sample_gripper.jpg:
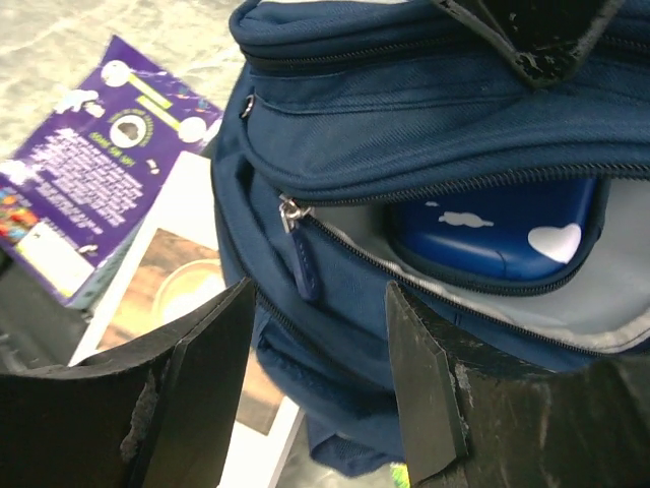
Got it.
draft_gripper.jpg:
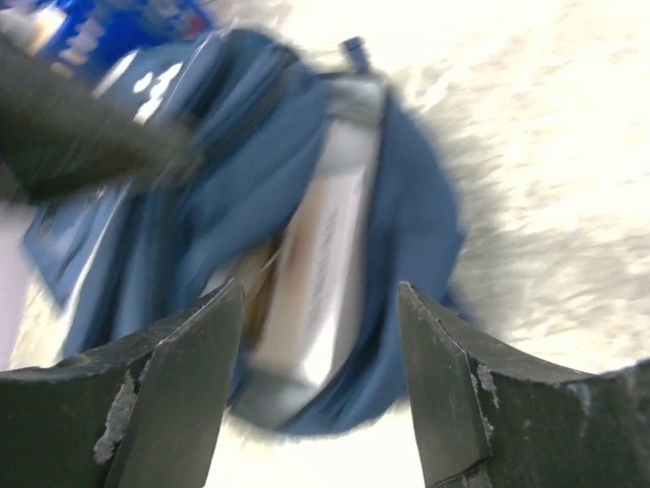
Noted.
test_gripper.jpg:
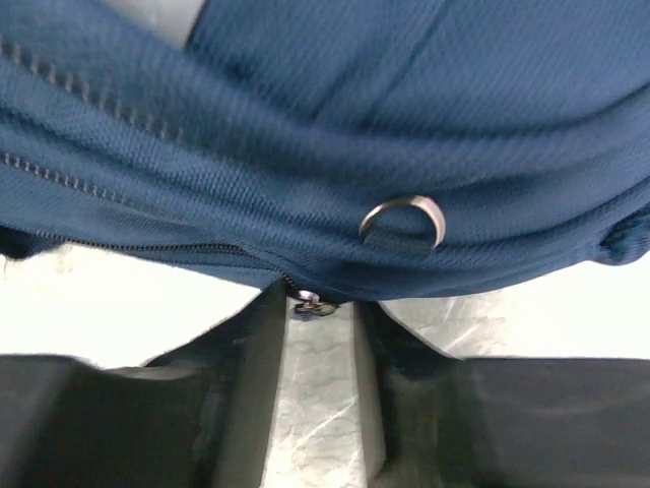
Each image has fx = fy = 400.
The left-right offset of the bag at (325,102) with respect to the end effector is 0.4 cm to the right.
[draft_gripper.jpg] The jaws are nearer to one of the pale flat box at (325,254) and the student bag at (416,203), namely the pale flat box.
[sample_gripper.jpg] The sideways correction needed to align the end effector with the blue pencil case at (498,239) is 7.1 cm to the right.
